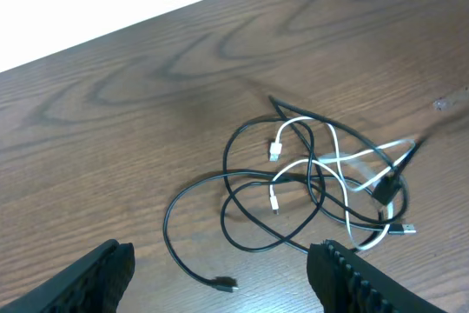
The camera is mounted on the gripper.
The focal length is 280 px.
1. Left/right offset of the plug located at (274,146) with respect to the end effector, in centimetres? A rough figure will do.
right: 7
2. How far ahead along the tool axis is the plug located at (274,146) from the TCP, in centimetres? A rough figure will do.
28
